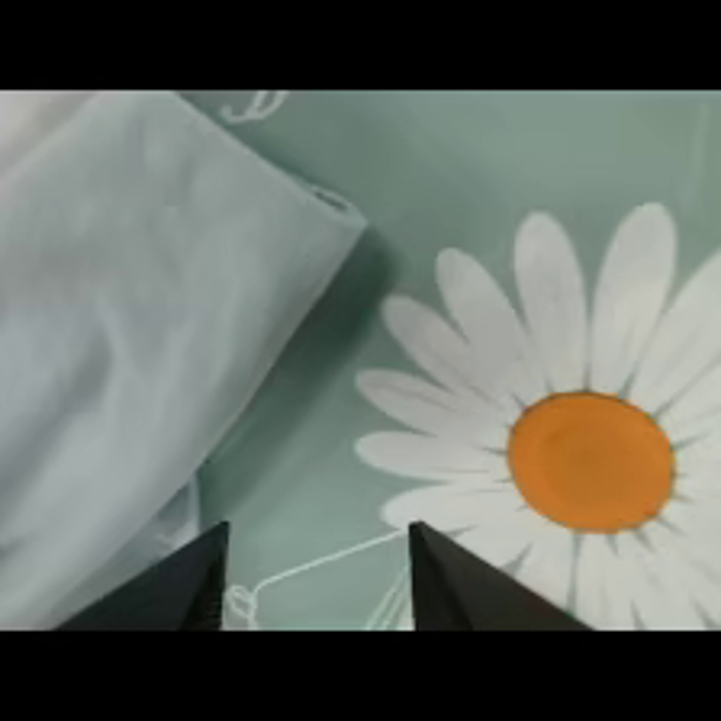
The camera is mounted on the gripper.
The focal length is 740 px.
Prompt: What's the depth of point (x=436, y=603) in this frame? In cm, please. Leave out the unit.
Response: 16.9

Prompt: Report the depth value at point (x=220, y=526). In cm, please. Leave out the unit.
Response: 18.9

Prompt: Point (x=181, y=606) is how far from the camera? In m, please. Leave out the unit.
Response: 0.145

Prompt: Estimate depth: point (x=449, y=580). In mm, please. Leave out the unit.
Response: 158

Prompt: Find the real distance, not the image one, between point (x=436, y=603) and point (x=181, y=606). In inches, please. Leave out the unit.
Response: 2.3

